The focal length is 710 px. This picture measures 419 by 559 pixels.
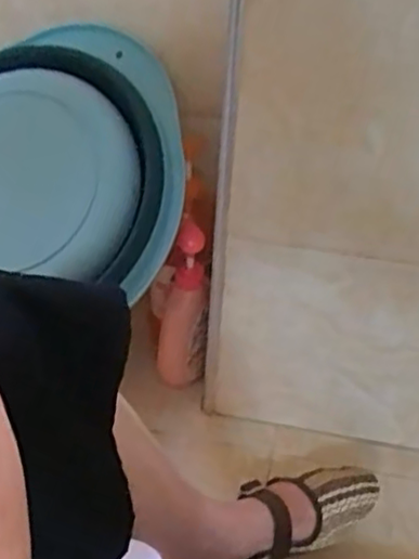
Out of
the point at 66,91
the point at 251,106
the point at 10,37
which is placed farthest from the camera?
the point at 10,37

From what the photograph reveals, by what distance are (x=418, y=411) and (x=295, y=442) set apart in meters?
0.156

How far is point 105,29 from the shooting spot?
849 mm

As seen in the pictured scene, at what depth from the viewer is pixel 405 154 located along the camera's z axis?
2.189 feet

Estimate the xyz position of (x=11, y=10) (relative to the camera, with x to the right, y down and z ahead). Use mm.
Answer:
(-236, -313, 879)

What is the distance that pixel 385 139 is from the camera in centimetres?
66.6

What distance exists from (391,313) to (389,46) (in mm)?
270

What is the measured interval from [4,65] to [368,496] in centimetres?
62.3

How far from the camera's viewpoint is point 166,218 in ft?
2.748

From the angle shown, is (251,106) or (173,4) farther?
(173,4)

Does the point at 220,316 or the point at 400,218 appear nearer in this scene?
the point at 400,218

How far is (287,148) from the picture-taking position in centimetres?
68.2

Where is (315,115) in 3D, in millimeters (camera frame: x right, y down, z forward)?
(91, -140, 659)

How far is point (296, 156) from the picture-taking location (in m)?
0.683

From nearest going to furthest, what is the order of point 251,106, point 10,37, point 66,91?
point 251,106 → point 66,91 → point 10,37

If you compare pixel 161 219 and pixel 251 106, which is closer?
pixel 251 106

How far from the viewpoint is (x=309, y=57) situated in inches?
24.49

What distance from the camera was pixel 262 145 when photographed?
684 mm

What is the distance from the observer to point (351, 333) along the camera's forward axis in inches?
30.99

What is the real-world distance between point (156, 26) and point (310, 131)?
11.43 inches

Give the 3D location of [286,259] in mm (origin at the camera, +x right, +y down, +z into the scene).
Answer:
(75, -17, 724)

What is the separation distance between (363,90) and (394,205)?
111 mm

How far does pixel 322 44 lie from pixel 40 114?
0.350 m
